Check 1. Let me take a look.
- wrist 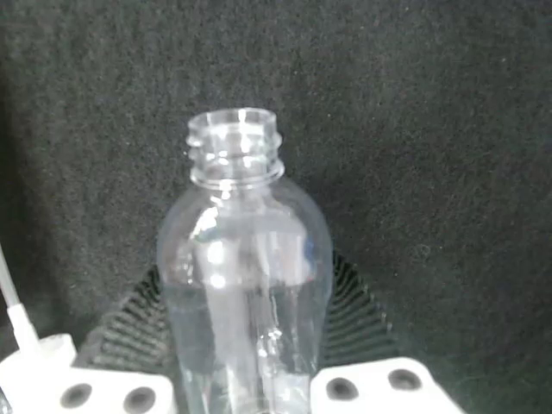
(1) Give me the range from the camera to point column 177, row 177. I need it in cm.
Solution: 13.1
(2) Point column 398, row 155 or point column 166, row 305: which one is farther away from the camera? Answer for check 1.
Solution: point column 398, row 155
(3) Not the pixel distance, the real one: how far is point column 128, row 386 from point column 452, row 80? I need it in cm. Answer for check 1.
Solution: 12.5
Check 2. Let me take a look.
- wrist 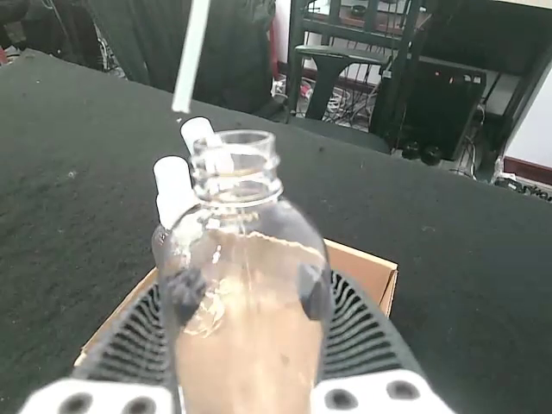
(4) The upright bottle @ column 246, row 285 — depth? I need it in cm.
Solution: 9.5
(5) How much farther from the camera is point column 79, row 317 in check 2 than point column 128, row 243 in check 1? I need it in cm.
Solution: 21.6
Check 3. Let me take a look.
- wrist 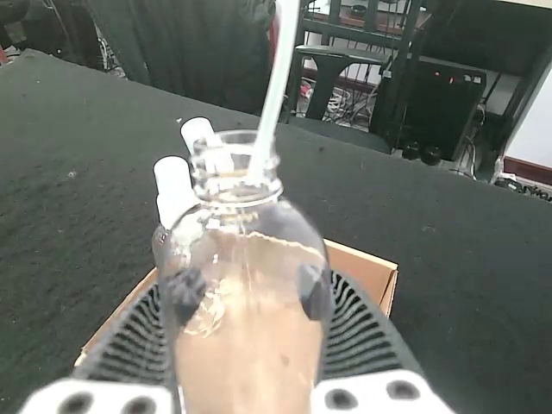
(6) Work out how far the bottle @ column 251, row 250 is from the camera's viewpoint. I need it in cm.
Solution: 9.7
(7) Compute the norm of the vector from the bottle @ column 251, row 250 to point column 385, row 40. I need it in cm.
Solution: 121.6
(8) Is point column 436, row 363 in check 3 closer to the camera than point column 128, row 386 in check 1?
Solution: nope
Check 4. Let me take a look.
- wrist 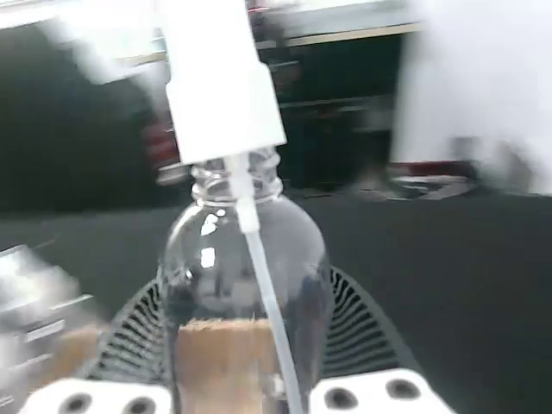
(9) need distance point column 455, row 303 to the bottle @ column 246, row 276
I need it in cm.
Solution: 25.2
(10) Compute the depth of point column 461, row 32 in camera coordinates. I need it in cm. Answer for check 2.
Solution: 149.5
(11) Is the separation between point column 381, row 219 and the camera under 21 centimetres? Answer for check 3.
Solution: nope
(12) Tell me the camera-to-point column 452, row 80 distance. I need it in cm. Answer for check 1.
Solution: 12.7
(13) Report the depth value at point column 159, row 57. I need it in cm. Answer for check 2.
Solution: 87.1
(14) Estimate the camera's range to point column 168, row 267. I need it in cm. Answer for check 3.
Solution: 10.1
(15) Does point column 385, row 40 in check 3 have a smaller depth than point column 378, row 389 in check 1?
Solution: nope
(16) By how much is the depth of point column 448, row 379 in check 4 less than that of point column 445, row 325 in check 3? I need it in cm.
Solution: 10.7
